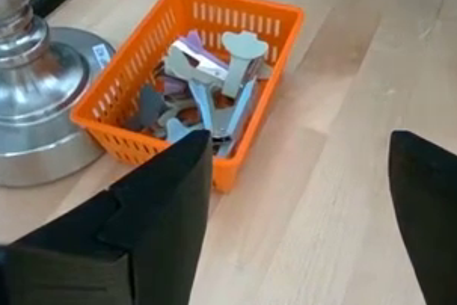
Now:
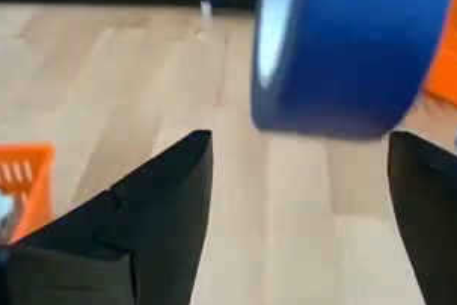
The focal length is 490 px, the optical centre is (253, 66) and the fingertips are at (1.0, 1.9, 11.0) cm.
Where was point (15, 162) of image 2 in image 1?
[269, 18]
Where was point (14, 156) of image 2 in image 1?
[271, 12]
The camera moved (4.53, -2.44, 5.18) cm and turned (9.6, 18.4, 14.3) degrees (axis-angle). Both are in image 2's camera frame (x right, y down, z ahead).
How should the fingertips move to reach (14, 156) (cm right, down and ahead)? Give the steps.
In image 1: (271, 12)
Lens distortion: small
Without the rotation = (271, 12) rotated by (-9.6, -18.4, -14.3) degrees = (107, 111)
Shift in x = 107 - 14 = 93 px
Pixels from centre = 107 - 253 = -146 px
Depth = (focal length × move right - pixels from centre × move ahead) / shift = (490 × 4.53 - (-146) × 5.18) / 93 = (2219.7 - (-756.28)) / 93 = 2975.98 / 93 = 32.0 cm
Right of the camera = (x - centre x) × depth / focal length = (14 - 253) × 32.0 / 490 = -15.6 cm
Down from the camera = (y - centre y) × depth / focal length = (156 - 66) × 32.0 / 490 = 5.9 cm
From the fingertips = (right, down, depth) - fingertips = (-15.6, 5.9, 32.0) - (1.0, 1.9, 11.0) = (-16.6, 4.0, 21.0) cm
Between the fingers? no
